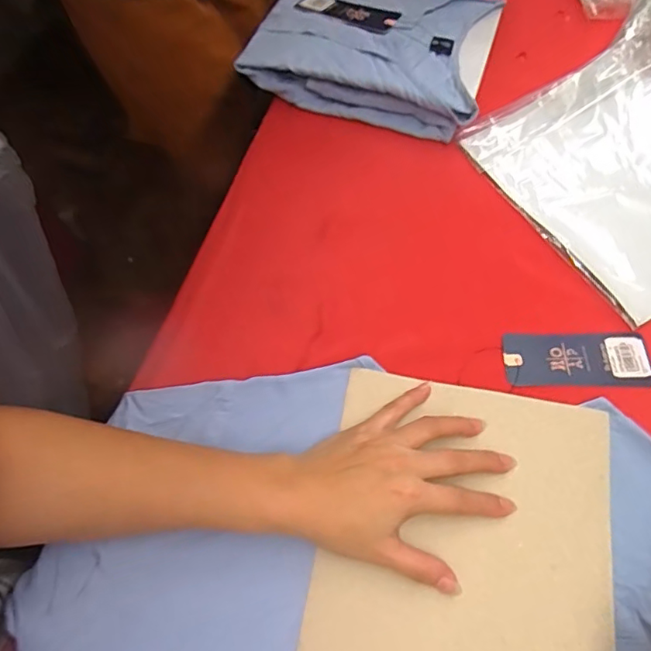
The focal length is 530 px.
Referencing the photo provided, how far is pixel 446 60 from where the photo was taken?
0.56m

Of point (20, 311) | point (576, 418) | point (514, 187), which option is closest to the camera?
point (576, 418)

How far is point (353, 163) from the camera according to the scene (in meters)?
0.54

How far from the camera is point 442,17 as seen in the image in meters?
0.60

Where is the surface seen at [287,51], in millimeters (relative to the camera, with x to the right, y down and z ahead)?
(-41, -303, 576)

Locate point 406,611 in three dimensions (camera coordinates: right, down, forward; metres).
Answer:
(0.055, 0.192, 0.361)

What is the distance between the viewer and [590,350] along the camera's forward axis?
440 millimetres

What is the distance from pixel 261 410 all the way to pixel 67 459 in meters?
0.14

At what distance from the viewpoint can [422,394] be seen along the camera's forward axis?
0.42 m

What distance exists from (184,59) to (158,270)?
0.86 meters

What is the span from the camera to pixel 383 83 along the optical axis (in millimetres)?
543

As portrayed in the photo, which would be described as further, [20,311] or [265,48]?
[20,311]

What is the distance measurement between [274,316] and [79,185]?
1380 millimetres

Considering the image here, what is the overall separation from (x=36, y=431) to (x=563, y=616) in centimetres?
36.0

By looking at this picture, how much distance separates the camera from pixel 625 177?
0.51 m

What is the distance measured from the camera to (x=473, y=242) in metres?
0.49

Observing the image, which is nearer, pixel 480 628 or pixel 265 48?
pixel 480 628

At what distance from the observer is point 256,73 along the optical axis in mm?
571

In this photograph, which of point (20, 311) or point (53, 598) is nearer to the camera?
point (53, 598)

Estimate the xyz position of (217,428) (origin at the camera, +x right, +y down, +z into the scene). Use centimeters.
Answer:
(-8.4, 7.9, 41.8)

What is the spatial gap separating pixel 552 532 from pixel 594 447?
2.86 inches

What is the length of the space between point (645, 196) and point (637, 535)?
320 millimetres

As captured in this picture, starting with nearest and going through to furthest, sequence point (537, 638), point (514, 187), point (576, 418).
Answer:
point (537, 638)
point (576, 418)
point (514, 187)
